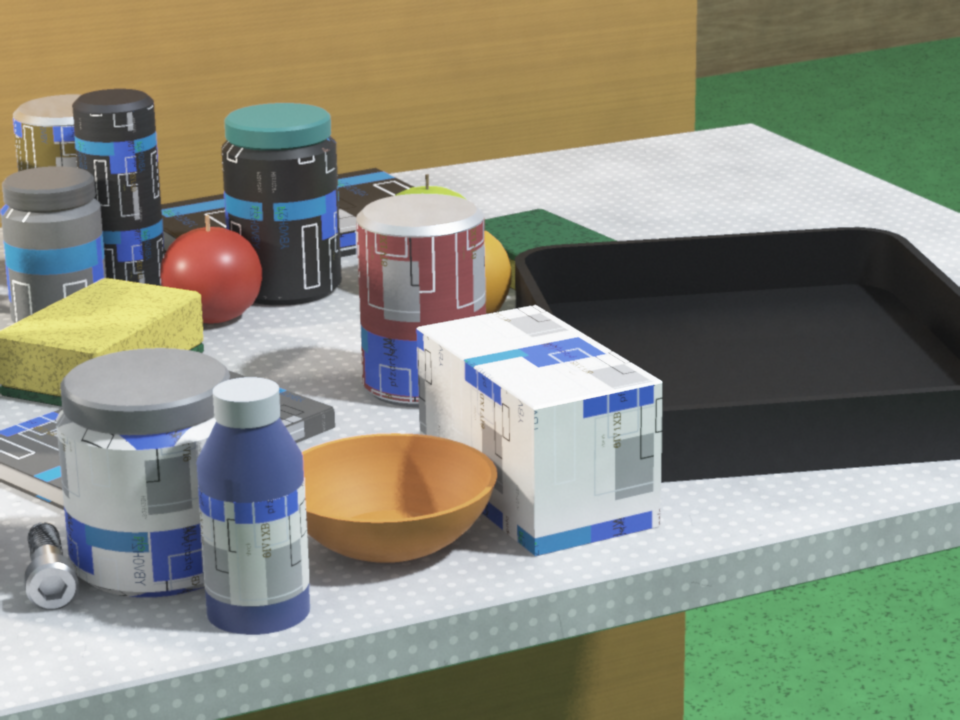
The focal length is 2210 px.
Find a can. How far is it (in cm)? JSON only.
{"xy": [414, 282], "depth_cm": 125.3}
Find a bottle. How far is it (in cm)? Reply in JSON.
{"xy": [252, 513], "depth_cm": 100.2}
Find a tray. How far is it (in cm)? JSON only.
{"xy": [771, 344], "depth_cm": 136.5}
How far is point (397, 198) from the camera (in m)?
1.299
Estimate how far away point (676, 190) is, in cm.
169.3
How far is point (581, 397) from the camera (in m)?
1.079
